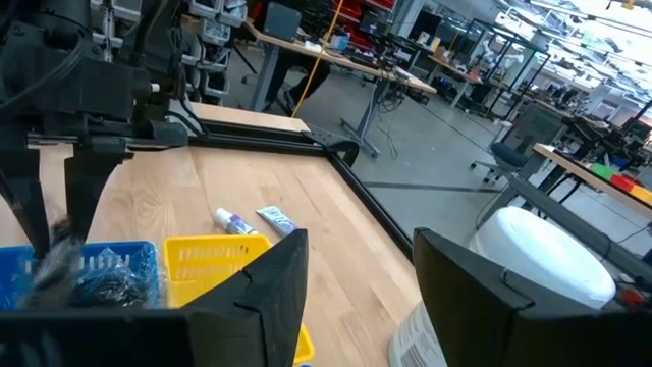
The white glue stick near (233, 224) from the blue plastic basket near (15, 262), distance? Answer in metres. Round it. 0.22 metres
